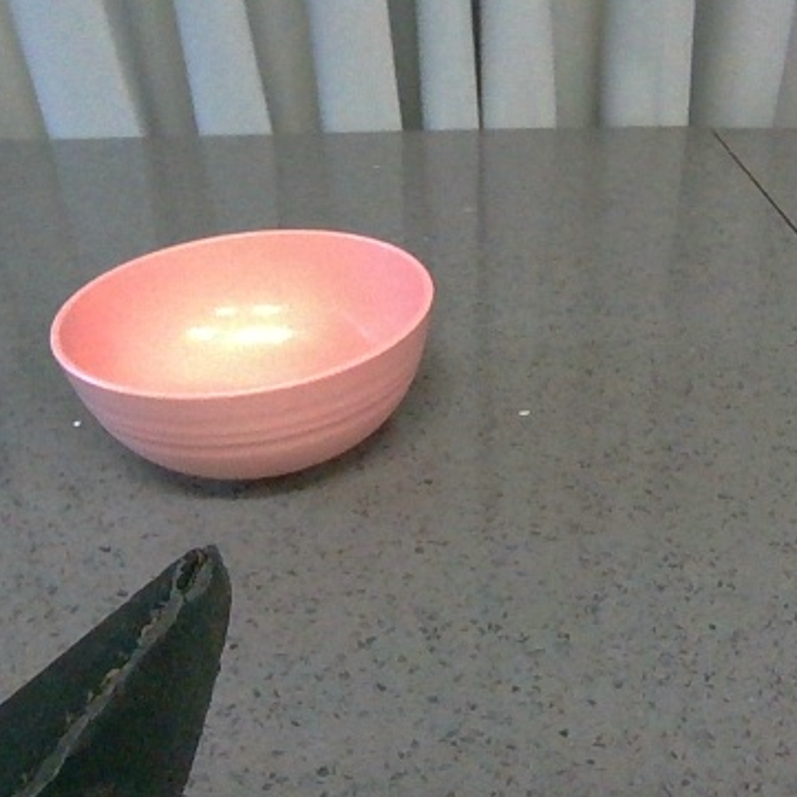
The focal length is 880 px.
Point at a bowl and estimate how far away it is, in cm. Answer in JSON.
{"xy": [248, 356], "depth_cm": 38.4}
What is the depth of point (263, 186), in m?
0.607
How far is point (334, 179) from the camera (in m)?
0.614
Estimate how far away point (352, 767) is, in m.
0.218
